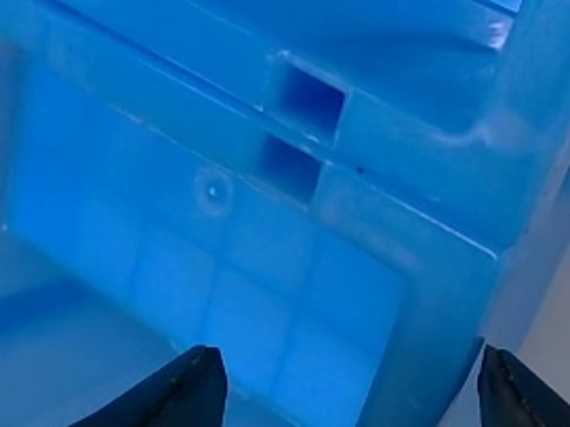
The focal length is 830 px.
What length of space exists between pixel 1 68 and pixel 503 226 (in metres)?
0.24

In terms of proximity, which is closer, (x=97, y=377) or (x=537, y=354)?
(x=537, y=354)

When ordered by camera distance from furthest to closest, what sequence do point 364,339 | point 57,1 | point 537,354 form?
point 364,339 > point 537,354 > point 57,1

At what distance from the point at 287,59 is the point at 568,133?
43 millimetres

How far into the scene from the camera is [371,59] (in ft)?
0.43

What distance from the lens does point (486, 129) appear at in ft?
0.35

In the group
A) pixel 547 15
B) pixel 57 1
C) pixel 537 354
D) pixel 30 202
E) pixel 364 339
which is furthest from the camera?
pixel 30 202

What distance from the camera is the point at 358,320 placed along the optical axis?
0.26m

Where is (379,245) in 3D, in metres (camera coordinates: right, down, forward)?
(0.014, 0.005, 0.118)

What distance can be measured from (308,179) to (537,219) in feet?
0.11

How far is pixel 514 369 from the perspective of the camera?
0.415 feet

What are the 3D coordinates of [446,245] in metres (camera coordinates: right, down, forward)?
(0.022, 0.004, 0.112)

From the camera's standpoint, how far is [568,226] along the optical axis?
202 mm

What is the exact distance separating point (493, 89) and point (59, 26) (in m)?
0.08

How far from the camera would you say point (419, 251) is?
0.376ft

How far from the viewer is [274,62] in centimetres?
12.4

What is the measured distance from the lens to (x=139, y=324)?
1.014 feet

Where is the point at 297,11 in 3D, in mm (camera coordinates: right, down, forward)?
(3, -35, 146)

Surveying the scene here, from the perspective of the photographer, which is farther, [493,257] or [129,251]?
[129,251]

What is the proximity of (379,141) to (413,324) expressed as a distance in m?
0.03

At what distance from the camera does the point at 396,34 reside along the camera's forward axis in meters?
0.15

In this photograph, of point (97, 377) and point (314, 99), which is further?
point (97, 377)

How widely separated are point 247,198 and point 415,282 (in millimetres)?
158
